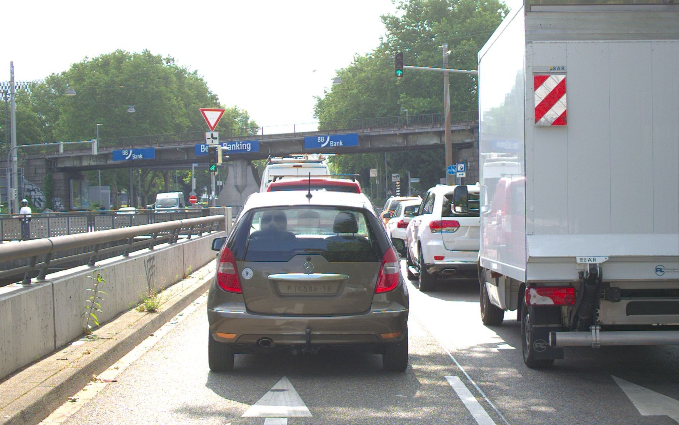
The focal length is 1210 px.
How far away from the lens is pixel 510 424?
829cm

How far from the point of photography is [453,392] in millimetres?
9678

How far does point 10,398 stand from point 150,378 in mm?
2004

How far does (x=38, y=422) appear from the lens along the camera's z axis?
7.96m

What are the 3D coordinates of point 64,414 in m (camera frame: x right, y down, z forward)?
(-1.94, 1.45, 8.60)

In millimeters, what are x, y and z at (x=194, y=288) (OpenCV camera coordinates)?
(-2162, 1212, 18351)

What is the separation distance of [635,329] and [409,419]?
3.19 meters

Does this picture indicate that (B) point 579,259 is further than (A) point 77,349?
No

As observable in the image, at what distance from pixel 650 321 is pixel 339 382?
103 inches

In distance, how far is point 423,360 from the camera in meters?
11.5

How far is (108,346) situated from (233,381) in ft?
5.71

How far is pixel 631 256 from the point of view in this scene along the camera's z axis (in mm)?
9583

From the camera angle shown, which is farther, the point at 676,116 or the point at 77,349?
the point at 77,349

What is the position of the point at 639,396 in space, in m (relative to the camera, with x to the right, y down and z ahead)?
(2.36, 1.46, 9.45)

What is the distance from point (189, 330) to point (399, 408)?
18.0 feet

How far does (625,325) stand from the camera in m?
10.0

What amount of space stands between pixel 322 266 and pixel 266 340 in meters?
0.78

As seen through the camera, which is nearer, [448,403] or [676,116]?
[448,403]

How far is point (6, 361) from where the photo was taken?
29.6ft

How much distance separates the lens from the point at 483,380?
1033cm

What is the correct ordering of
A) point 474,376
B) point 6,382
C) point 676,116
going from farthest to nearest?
point 474,376 → point 676,116 → point 6,382

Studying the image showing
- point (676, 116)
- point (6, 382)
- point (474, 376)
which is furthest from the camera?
point (474, 376)

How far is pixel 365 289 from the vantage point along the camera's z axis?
1019 cm
